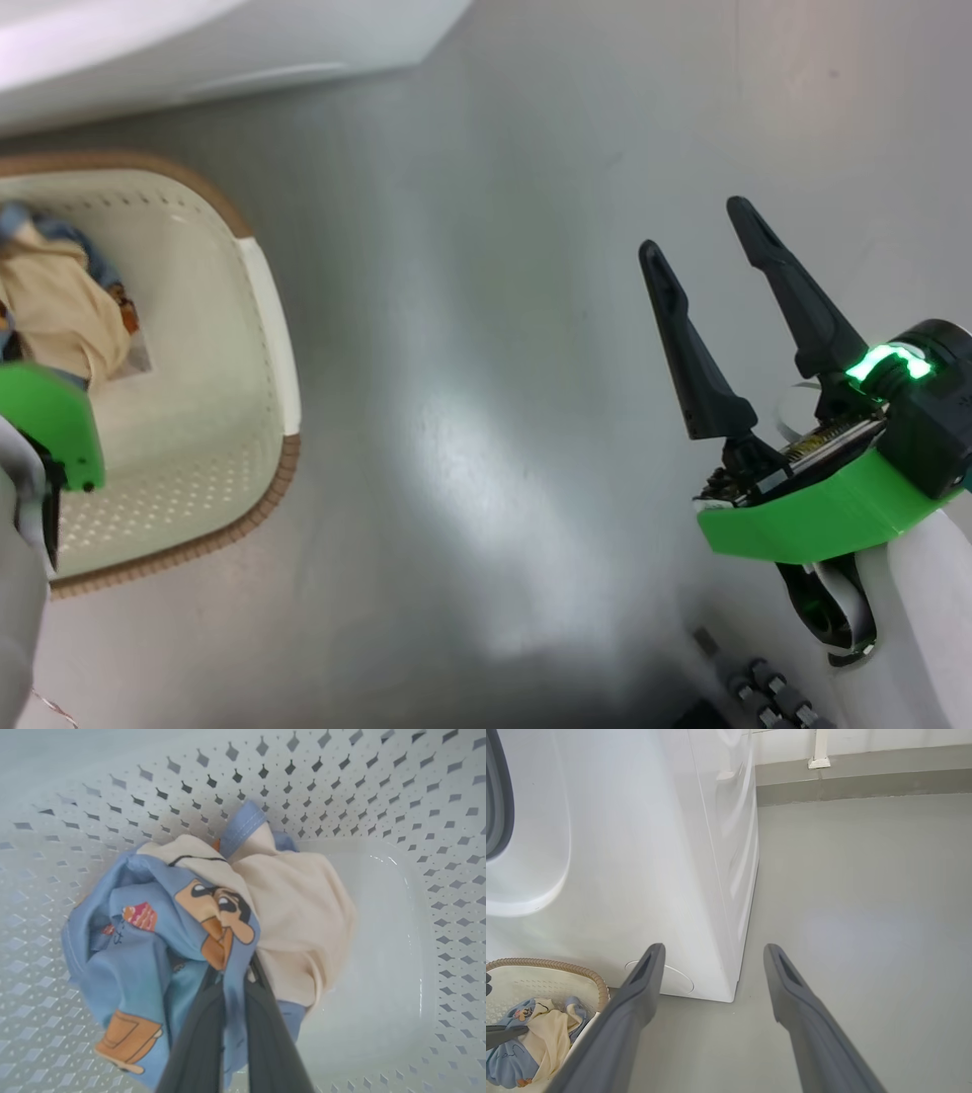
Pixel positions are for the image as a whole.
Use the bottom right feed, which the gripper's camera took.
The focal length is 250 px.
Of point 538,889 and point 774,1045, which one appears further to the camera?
point 774,1045

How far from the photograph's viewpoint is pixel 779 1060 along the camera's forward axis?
0.33 m

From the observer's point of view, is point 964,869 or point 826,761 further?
point 826,761

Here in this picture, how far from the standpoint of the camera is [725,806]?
0.840 ft

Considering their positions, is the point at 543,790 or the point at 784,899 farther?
the point at 784,899

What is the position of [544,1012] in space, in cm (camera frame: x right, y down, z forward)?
(-28.4, 15.7, 35.0)

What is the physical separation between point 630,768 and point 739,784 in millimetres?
227

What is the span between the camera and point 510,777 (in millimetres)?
168

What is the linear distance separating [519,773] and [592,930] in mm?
167

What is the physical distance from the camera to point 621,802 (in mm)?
151

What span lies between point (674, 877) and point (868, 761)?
37.87 inches

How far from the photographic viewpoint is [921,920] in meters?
0.46

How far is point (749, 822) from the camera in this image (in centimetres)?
42.5

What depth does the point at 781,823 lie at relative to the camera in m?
0.78

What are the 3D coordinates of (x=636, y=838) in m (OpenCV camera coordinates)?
(-0.066, -0.052, 0.171)

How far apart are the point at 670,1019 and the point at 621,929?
196 millimetres

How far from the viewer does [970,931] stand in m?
0.43
